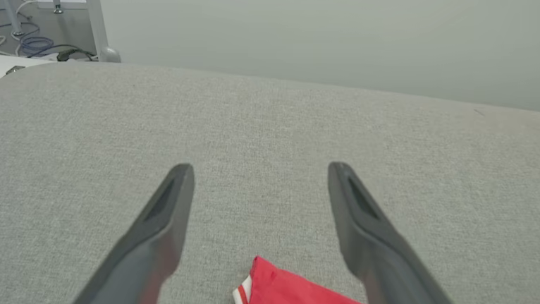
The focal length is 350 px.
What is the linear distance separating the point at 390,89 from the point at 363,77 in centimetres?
6.4

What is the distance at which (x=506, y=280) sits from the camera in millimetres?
262

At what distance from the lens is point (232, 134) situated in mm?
350

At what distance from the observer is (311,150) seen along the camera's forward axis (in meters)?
0.343

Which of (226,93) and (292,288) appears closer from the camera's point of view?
(292,288)

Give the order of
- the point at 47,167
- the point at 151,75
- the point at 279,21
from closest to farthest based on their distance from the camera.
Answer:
the point at 47,167 < the point at 151,75 < the point at 279,21

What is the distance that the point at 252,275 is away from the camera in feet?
0.731

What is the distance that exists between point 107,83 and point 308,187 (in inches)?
11.06

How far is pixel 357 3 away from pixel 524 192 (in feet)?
1.345

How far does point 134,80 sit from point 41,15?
1.368 metres

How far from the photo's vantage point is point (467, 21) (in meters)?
0.608

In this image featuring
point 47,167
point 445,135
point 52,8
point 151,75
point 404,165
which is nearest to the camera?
point 47,167

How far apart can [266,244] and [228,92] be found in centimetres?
22.1

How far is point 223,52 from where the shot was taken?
0.688 m

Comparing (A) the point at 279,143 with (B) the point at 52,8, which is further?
(B) the point at 52,8

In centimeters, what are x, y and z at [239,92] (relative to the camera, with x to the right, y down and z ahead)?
(-3.8, -7.4, 41.9)

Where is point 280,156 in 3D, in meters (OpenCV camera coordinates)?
(0.010, 0.004, 0.331)

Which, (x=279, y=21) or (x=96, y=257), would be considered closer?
(x=96, y=257)

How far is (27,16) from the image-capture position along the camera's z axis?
137.0 cm

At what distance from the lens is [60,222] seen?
0.249 meters

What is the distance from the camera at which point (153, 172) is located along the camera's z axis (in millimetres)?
296

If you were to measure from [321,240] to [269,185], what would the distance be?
6.6cm

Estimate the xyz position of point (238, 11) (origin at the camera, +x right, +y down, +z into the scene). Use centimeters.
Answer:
(-5.8, -26.2, 63.1)
